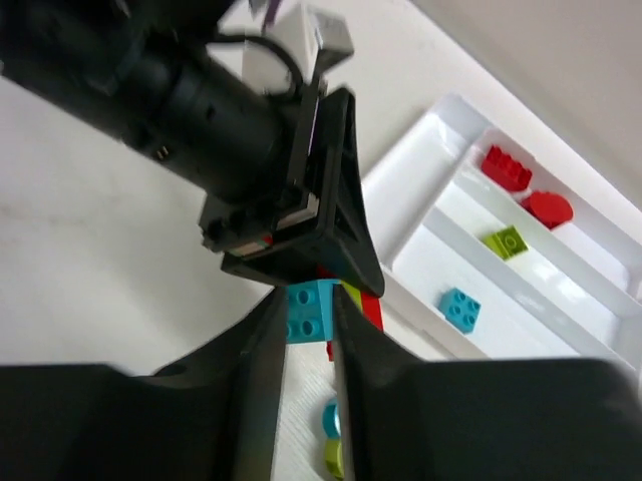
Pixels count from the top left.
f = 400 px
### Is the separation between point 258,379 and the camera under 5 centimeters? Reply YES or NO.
NO

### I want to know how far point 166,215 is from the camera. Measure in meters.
0.352 meters from the camera.

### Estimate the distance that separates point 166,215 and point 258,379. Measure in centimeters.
Approximately 28.9 centimeters.

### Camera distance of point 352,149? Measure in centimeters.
I'd estimate 22.1 centimeters.

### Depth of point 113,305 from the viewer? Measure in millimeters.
Depth: 309 millimeters.

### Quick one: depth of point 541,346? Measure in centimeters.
40.4 centimeters from the camera.

